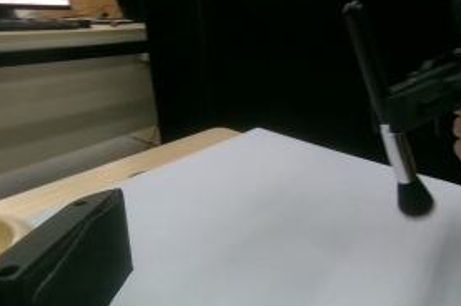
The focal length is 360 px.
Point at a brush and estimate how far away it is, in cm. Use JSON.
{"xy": [416, 202], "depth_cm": 23.9}
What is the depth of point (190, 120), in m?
1.566
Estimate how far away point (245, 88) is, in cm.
142.6
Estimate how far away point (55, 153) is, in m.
1.532
